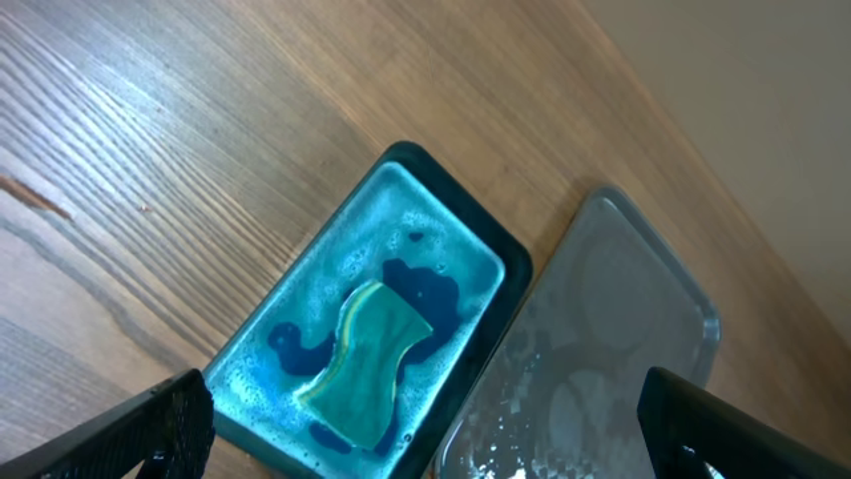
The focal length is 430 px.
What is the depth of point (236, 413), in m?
0.319
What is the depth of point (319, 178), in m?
0.373
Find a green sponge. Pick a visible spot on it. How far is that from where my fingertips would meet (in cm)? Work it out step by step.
Where the fingertips would meet: at (422, 392), depth ≈ 9.5 cm
Green sponge: at (350, 394), depth ≈ 35.9 cm
Forward = object depth − fingertip depth = 35.9 − 9.5 = 26.4 cm
Right of the fingertips ≈ -6.3 cm
Down from the fingertips ≈ 9.5 cm
Straight-line distance = √(forward² + right² + down²) = √(26.4² + (-6.3)² + 9.5²) = 28.8 cm
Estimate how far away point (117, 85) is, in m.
0.313
